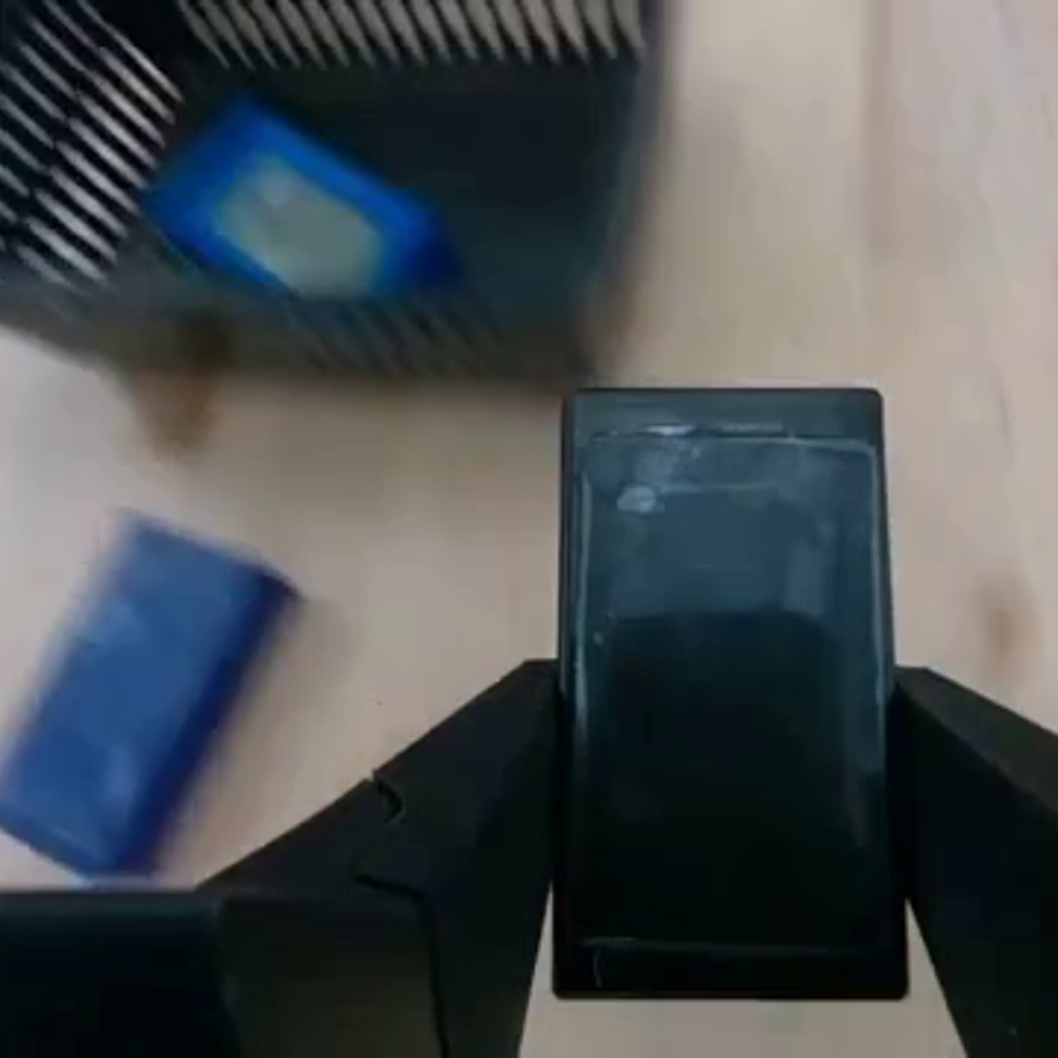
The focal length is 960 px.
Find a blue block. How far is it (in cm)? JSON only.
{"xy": [133, 697], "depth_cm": 17.5}
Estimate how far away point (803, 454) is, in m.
0.094
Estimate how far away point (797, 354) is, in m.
0.190
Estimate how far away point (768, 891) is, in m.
0.085
